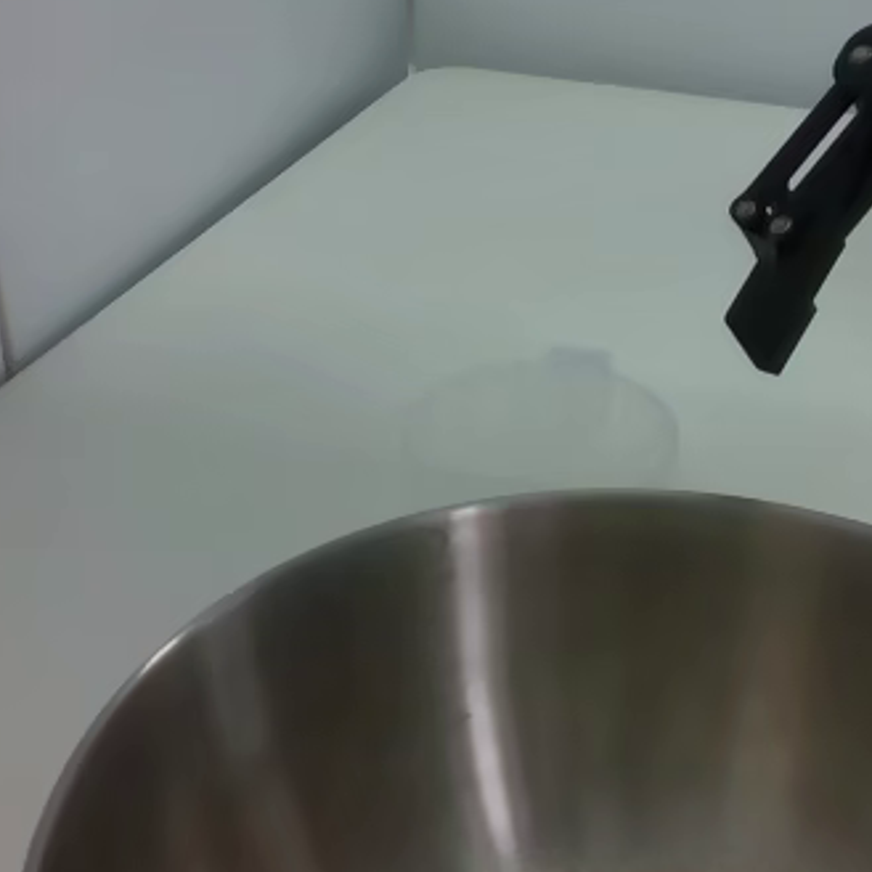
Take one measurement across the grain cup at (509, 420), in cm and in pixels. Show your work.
Physical span ~ 9.2 cm
Edges: (410, 425), (672, 413)
Apparent span = sqrt((672 - 410)**2 + (425 - 413)**2) = 262 px
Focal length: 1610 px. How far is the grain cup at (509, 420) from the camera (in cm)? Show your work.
Depth = focal length * physical span / apparent span = 1610 * 9.2 / 262 = 56.5 cm
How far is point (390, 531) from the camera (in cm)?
36.5
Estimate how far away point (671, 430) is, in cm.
55.8
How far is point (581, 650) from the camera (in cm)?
37.9
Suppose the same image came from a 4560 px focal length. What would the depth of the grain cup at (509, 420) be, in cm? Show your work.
Depth = focal length * physical span / apparent span = 4560 * 9.2 / 262 = 160.1 cm
